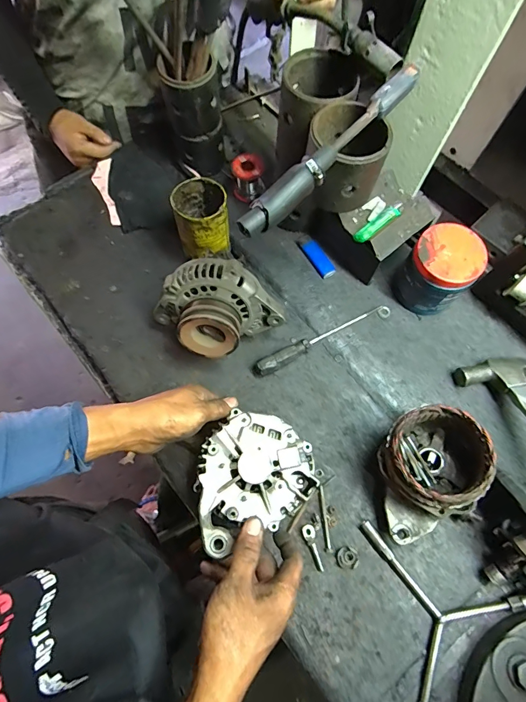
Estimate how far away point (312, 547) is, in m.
0.473
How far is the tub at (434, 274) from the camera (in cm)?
55.9
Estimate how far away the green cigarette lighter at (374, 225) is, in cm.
54.6
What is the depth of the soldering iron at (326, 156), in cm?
39.3
